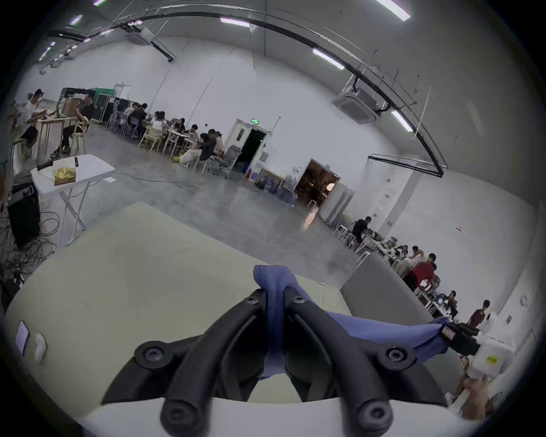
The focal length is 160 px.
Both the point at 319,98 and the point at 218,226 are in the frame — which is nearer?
the point at 218,226

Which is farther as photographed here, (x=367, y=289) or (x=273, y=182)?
(x=273, y=182)

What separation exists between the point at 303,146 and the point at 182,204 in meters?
5.49

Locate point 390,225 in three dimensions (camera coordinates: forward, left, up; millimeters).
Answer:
(6260, -5457, -285)

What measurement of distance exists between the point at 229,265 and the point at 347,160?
7.09m

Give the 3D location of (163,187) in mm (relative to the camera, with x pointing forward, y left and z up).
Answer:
(2480, 1990, 583)

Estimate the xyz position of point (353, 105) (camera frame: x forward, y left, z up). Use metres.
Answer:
(2.844, -1.861, 2.635)

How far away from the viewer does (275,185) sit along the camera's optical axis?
6.25 meters

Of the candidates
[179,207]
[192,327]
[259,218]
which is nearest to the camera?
[192,327]

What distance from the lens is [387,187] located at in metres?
6.74

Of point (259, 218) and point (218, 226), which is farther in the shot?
point (259, 218)

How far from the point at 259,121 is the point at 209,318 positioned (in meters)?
6.84

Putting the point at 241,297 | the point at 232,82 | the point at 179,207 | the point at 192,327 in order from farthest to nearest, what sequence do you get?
the point at 232,82 → the point at 179,207 → the point at 241,297 → the point at 192,327

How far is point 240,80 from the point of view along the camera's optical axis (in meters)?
5.06

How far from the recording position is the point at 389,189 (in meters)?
6.70

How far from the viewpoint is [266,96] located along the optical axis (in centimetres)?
540.0

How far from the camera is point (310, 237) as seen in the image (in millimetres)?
4107

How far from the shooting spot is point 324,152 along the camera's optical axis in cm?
631.1

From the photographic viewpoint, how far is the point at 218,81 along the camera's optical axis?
5.00 m

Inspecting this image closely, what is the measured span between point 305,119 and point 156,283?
7074mm

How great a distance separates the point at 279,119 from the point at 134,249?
6.74 m

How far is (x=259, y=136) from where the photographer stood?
20.333 feet

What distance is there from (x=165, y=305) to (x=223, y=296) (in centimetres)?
30.3
